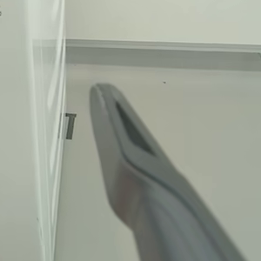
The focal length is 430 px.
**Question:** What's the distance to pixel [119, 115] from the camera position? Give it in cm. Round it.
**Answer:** 11 centimetres

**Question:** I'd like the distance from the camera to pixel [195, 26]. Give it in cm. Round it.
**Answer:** 98 centimetres

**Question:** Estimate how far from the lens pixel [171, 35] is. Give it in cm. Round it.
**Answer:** 98 centimetres

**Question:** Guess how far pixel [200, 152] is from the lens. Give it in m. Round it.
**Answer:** 0.86 metres

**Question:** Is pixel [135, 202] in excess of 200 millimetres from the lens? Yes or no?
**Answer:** no

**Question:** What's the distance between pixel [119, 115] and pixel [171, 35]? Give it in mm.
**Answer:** 903 millimetres

